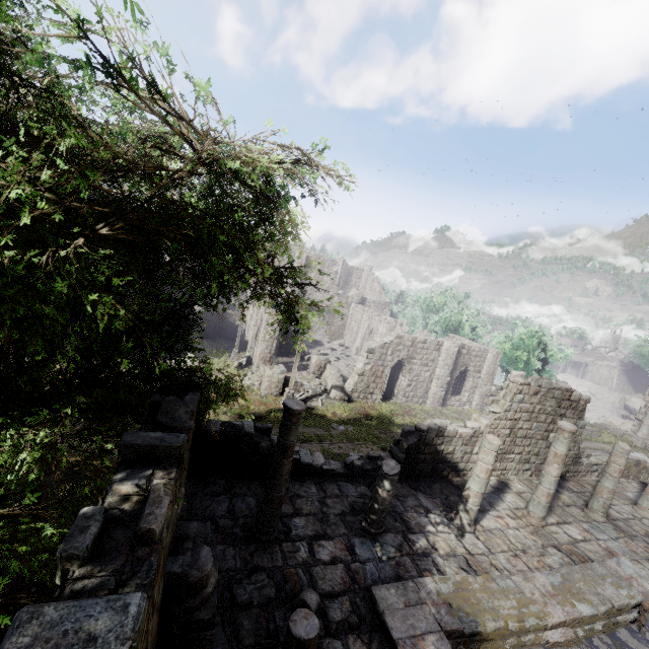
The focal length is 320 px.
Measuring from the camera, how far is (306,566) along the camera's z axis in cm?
849

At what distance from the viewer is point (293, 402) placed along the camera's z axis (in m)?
8.60

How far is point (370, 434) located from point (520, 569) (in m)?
11.0

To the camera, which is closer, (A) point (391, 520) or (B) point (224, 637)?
(B) point (224, 637)

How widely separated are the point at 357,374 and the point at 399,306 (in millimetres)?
42434

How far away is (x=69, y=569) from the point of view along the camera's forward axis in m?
2.81

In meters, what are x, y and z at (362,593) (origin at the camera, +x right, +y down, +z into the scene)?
(0.95, 6.71, 8.09)

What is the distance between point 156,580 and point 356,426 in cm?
1874

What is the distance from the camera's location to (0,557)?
9.00 meters

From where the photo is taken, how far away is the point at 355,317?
4450 cm

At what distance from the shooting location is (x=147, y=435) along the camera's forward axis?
15.0 ft

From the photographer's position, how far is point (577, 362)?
230ft

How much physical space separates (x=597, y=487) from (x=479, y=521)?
596cm

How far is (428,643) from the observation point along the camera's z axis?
273 inches

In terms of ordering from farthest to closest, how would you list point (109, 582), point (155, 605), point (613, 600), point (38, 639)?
point (613, 600), point (155, 605), point (109, 582), point (38, 639)

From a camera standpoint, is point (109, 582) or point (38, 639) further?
point (109, 582)

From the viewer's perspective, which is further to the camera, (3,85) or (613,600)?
(613,600)

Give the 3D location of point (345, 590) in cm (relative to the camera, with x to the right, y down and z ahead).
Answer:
(52, 662, 807)

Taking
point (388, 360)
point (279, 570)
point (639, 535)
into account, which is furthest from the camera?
point (388, 360)

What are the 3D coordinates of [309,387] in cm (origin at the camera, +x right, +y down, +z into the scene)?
(-111, 477, 2441)

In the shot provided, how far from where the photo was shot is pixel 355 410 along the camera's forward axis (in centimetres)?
2403

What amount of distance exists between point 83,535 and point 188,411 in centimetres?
270

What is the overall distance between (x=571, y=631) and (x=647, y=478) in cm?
1540
